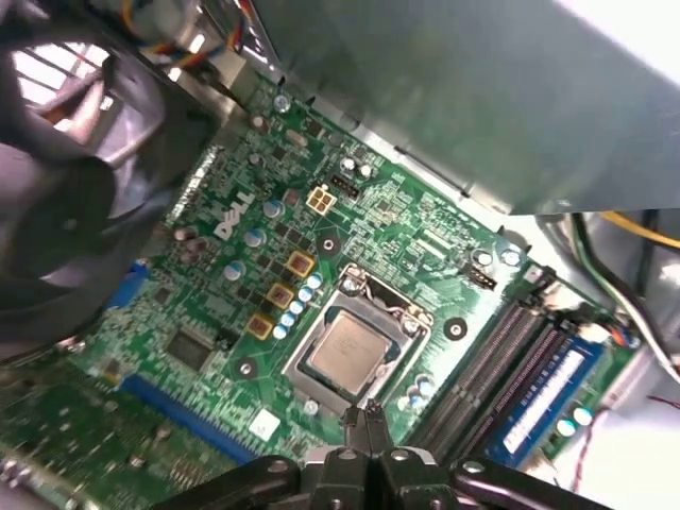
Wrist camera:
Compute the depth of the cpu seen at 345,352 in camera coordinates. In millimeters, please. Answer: 202 millimeters.
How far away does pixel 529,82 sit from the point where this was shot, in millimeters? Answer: Somewhere near 84 millimeters.
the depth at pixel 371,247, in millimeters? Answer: Its depth is about 203 millimeters.
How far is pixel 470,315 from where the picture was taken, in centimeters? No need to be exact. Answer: Somewhere near 20 centimeters.
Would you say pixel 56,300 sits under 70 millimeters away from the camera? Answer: No.
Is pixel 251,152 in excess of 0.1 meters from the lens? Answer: Yes.
